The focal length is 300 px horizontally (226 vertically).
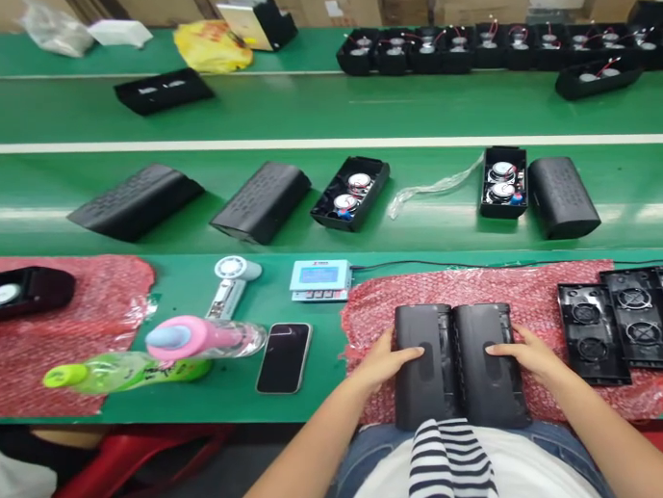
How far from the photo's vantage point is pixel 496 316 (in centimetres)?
42.3

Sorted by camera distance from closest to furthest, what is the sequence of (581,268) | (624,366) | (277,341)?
(624,366) → (581,268) → (277,341)

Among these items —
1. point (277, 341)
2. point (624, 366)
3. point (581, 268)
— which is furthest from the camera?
point (277, 341)

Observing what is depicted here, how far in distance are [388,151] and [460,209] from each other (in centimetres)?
37.4

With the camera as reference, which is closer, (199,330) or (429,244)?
(199,330)

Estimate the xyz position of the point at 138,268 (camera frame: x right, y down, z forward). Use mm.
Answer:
(-387, 57, 824)

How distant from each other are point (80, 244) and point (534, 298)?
38.27 inches

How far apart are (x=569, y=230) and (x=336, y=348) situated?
54.1cm

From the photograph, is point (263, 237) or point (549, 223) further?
point (263, 237)

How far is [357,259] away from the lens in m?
0.670

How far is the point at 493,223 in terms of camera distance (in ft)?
2.009

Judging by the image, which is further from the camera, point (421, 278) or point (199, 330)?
point (421, 278)

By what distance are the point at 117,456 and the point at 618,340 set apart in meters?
1.250

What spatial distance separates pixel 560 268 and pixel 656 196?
0.378 m

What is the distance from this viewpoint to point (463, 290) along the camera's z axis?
54.9 cm

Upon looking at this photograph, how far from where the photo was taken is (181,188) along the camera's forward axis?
86.3 centimetres

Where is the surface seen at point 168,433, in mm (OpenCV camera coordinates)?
(-435, 698, 1058)

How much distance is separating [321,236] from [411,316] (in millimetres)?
349

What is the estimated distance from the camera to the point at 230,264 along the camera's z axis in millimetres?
676

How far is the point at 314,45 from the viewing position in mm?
1151

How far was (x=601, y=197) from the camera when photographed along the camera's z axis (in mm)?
581

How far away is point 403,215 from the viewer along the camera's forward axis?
692 millimetres

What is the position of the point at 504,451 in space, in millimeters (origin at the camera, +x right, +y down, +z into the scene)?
(166, 272, 264)
